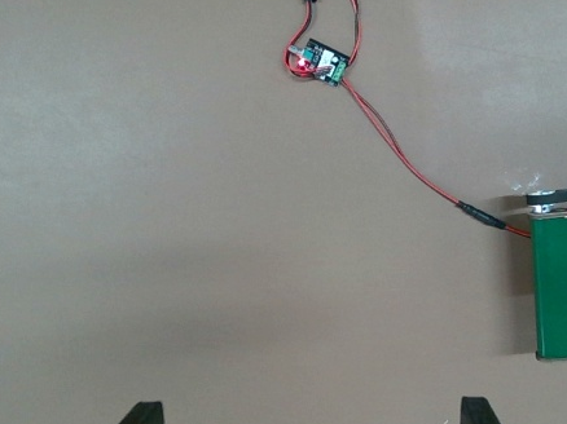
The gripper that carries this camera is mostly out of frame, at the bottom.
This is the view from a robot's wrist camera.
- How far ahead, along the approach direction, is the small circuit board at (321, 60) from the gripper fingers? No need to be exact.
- 39 cm
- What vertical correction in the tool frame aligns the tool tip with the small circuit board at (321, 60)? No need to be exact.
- 20 cm up
